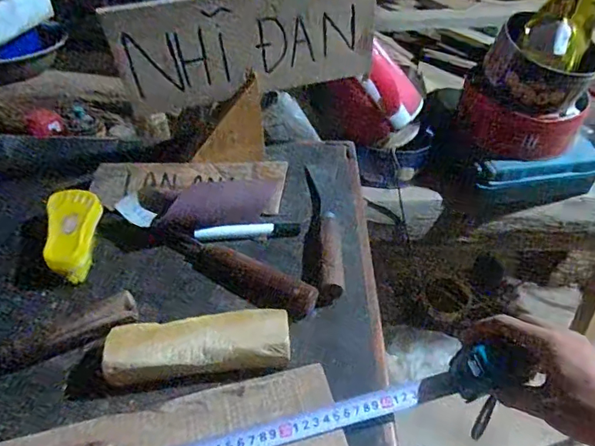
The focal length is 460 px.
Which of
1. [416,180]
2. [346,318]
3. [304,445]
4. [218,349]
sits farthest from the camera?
[416,180]

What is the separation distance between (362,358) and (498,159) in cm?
55.5

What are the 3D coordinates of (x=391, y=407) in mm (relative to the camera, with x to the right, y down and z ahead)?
(91, 178, 440)

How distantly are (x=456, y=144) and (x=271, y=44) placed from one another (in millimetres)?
450

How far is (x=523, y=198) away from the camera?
0.88 metres

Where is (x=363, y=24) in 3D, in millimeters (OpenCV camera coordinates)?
(92, -275, 625)

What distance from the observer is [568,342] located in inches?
14.47

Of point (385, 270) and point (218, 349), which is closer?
point (218, 349)

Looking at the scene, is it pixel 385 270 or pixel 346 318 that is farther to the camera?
pixel 385 270

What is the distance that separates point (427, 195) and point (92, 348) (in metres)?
0.66

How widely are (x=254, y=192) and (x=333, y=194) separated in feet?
0.38

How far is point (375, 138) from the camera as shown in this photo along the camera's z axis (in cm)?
87.2

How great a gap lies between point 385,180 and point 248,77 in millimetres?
379

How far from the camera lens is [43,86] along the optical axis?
105.9 cm

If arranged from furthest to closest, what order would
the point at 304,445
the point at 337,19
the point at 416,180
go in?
the point at 416,180 > the point at 337,19 > the point at 304,445

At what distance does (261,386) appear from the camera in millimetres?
450

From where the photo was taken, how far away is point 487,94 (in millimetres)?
841

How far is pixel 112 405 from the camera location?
0.43 metres

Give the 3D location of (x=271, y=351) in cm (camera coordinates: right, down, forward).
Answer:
(-2.5, 12.8, 45.9)

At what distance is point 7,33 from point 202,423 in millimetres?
886

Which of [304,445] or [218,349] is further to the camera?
[218,349]

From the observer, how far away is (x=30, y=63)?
100.3 centimetres

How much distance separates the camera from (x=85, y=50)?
112.4 centimetres
